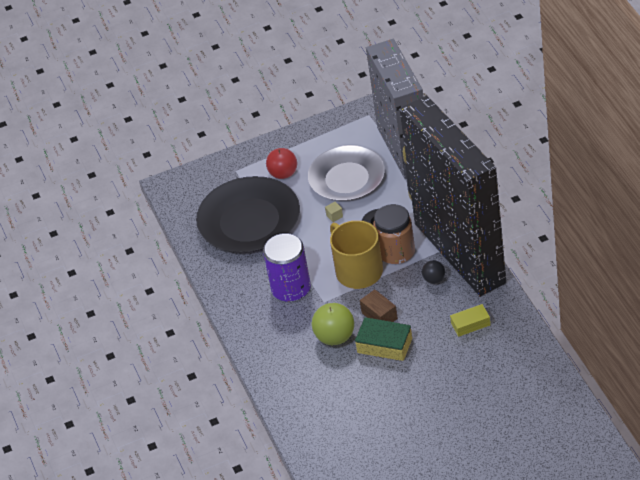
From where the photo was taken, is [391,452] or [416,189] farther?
[416,189]

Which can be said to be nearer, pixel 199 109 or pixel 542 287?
pixel 542 287

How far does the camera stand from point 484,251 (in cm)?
383.0

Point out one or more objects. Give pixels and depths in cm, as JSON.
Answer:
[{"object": "can", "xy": [287, 267], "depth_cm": 388.2}, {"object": "block", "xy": [470, 320], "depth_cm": 383.9}]

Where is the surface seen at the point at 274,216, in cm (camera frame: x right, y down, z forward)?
(-8.6, -4.4, 410.3)

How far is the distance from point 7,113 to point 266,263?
2095 mm

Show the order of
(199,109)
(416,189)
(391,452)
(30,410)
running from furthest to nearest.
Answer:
1. (199,109)
2. (30,410)
3. (416,189)
4. (391,452)

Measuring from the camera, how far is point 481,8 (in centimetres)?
588.0

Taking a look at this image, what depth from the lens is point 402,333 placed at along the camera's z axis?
12.535 ft

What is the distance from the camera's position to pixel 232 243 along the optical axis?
4060 millimetres

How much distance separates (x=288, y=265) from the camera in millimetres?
3879

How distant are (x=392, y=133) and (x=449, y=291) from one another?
35.9cm

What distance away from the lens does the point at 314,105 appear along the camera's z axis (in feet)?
18.687

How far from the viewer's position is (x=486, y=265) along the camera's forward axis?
12.654 feet

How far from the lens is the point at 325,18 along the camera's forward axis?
593.1cm

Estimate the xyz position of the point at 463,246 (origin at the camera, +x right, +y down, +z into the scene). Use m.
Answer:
(0.255, 0.012, 3.860)

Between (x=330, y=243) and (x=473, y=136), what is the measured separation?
1.689 meters

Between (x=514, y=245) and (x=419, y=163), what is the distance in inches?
56.37
